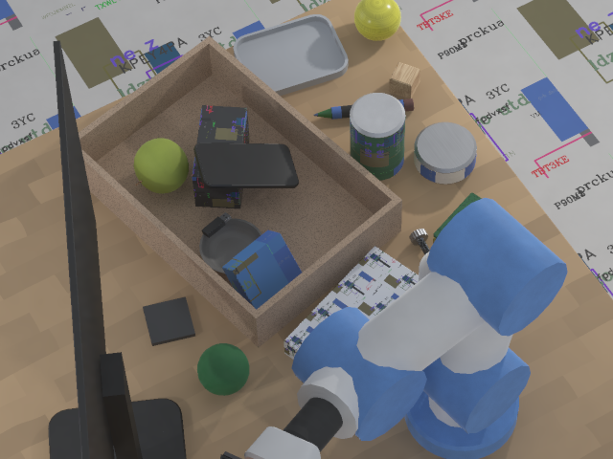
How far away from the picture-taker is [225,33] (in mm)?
3750

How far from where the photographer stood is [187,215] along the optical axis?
2.799 m

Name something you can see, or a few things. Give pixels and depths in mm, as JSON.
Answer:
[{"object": "tray", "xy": [293, 54], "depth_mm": 2944}, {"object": "phone", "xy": [245, 165], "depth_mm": 2748}]

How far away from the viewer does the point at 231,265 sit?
267.7 cm

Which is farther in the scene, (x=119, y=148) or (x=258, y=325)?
(x=119, y=148)

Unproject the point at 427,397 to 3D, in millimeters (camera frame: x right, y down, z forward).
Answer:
(152, 211, 2605)

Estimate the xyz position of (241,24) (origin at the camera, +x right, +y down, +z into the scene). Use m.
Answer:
(-0.117, -0.373, 3.761)

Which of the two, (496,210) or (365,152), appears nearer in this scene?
(496,210)

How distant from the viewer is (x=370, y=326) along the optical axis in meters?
2.436

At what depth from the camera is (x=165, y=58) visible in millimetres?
3722

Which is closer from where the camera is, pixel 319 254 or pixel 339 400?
pixel 339 400

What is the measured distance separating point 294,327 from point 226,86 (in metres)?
0.401

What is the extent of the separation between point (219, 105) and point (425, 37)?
919 mm

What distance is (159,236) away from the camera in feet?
8.921

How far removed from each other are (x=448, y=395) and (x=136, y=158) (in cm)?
57.6

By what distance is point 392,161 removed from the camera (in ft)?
9.158

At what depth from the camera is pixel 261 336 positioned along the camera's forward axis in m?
2.673

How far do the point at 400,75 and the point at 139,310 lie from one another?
501 mm
